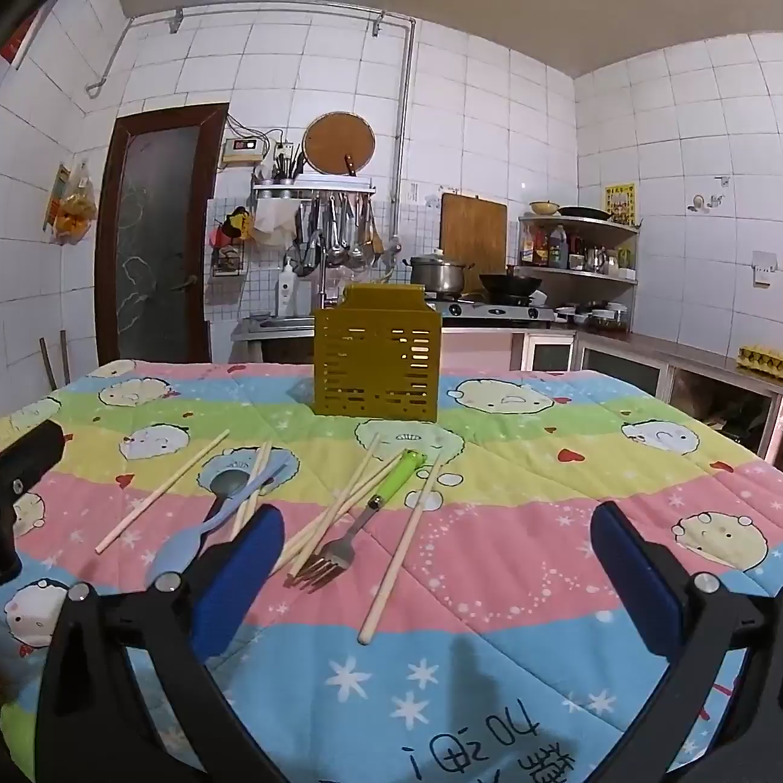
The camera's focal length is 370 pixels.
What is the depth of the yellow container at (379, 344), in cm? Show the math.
True span ≈ 14.9 cm
Edge pixels: (314, 347), (439, 354)
Apparent span = √((439 − 314)² + (354 − 347)²) = 125 px
Distance from the camera = focal length × true span / apparent span = 370 × 14.9 / 125 = 44.1 cm
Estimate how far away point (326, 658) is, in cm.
13.3
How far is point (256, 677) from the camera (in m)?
0.113
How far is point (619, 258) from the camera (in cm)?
192.4
